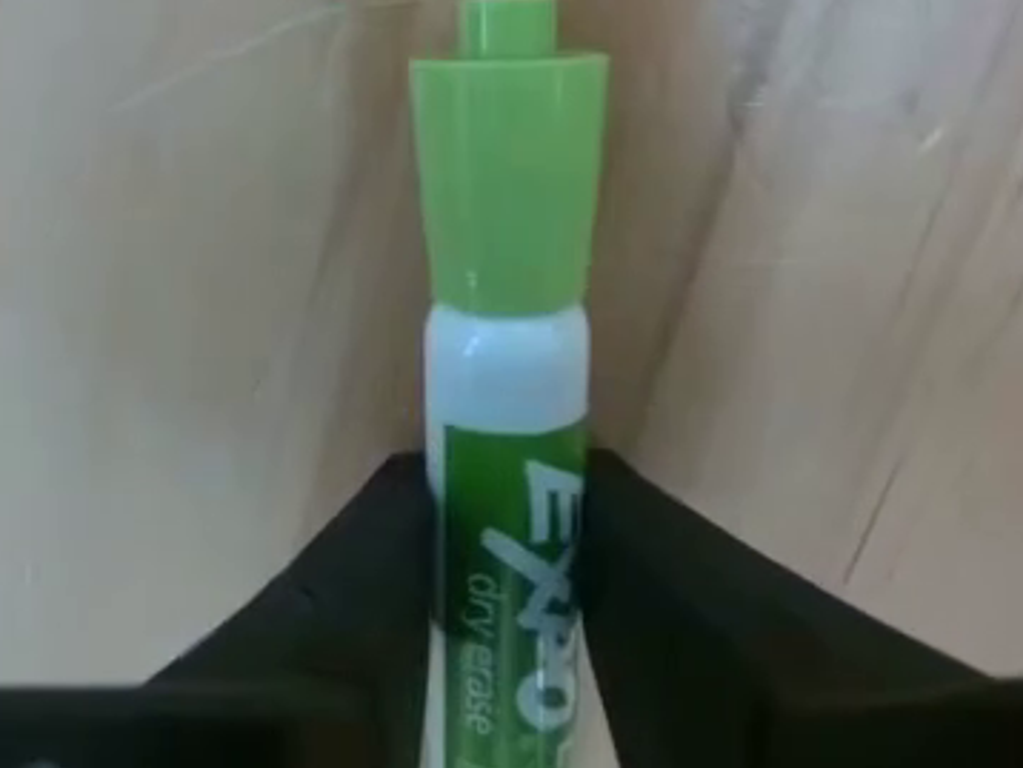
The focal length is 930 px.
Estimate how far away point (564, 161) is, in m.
0.083
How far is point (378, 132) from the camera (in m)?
0.095
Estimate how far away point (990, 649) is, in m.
0.110
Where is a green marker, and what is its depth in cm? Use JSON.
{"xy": [507, 98], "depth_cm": 8.0}
